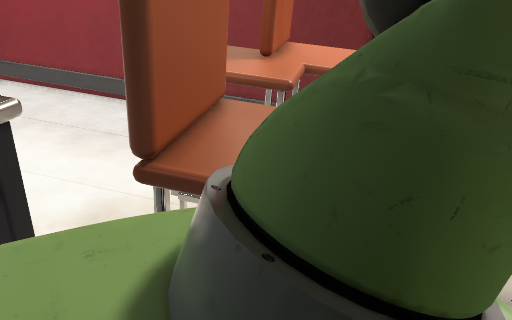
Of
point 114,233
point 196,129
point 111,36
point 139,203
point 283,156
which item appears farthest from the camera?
point 111,36

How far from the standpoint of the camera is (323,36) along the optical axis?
100.46 inches

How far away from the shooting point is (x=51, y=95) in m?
3.119

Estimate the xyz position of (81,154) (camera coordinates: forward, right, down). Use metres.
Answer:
(2.279, -1.010, -0.032)

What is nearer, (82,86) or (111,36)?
(111,36)

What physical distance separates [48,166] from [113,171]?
35.1 cm

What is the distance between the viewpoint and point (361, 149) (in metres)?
0.146

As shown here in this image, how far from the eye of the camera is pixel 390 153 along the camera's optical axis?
0.466 feet

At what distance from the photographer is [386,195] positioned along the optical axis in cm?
14.5

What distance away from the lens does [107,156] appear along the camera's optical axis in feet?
7.485

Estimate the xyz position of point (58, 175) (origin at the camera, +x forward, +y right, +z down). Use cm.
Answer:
(205.4, -103.0, 8.1)

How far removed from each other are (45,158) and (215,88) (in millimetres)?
1709

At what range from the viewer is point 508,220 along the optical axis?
0.485ft

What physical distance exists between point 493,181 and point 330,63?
136.9cm

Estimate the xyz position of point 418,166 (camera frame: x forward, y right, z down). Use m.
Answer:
(0.140, 0.058, 0.002)

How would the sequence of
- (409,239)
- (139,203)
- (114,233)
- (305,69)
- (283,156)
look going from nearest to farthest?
(409,239) < (283,156) < (114,233) < (305,69) < (139,203)

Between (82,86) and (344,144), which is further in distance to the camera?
(82,86)

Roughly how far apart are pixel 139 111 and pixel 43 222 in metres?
1.356

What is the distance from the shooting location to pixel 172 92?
67.8cm

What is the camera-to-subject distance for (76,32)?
2989mm

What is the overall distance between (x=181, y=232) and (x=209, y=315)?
3.83 inches

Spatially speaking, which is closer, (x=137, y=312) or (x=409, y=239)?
(x=409, y=239)

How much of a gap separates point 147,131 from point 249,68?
0.720m
